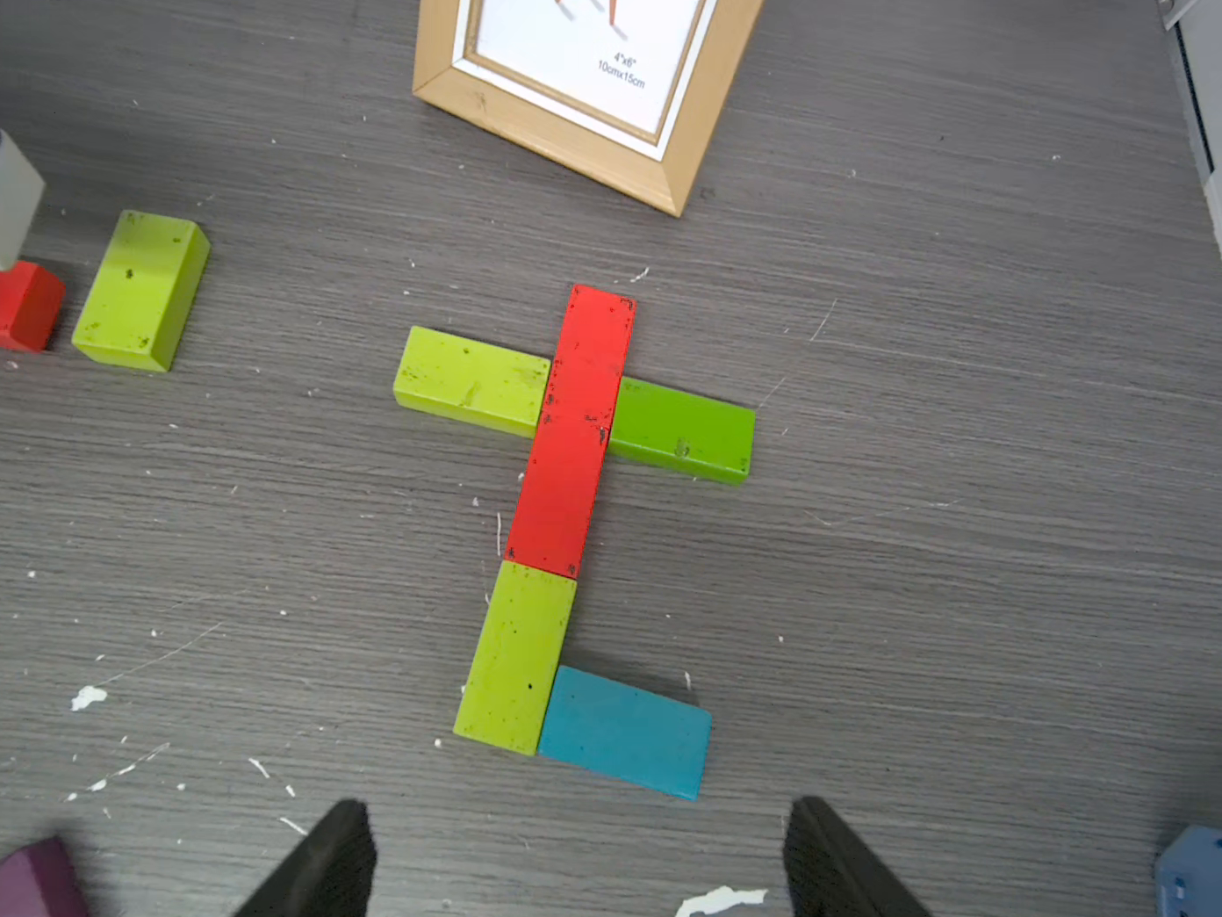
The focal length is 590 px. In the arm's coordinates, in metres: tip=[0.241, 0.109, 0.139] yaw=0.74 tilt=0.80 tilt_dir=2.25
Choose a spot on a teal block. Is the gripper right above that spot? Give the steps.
Teal block: at (635, 736)
Spot straight below the gripper: (571, 766)
Error right in the picture ≈ 0.022 m
Error up in the picture ≈ 0.009 m
Picture right, in the arm's axes = (cos(yaw), sin(yaw)) = (cos(0.74), sin(0.74)) = (0.738, 0.674)
Picture up, in the arm's axes = (-sin(yaw), cos(yaw)) = (-0.674, 0.738)
Move = error right × picture right + error up × picture up = 0.022 × (0.738, 0.674) + 0.009 × (-0.674, 0.738) = (0.010, 0.021) m
New position = tip + move = (0.241, 0.109) + (0.010, 0.021) = (0.251, 0.130) m
Distance to move = √(0.010² + 0.021²) = 0.023 m
Lined up (within 0.02 m)? 0.023 ≥ 0.02, so no
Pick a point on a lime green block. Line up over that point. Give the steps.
Lime green block: at (138, 307)
Spot straight below the gripper: (571, 766)
Error right in the picture ≈ -0.176 m
Error up in the picture ≈ 0.156 m
Picture right, in the arm's axes = (cos(yaw), sin(yaw)) = (cos(0.74), sin(0.74)) = (0.738, 0.674)
Picture up, in the arm's axes = (-sin(yaw), cos(yaw)) = (-0.674, 0.738)
Move = error right × picture right + error up × picture up = -0.176 × (0.738, 0.674) + 0.156 × (-0.674, 0.738) = (-0.235, -0.003) m
New position = tip + move = (0.241, 0.109) + (-0.235, -0.003) = (0.006, 0.106) m
Distance to move = √((-0.235)² + (-0.003)²) = 0.235 m
Lined up before the move (within 0.02 m)? 0.235 ≥ 0.02, so no
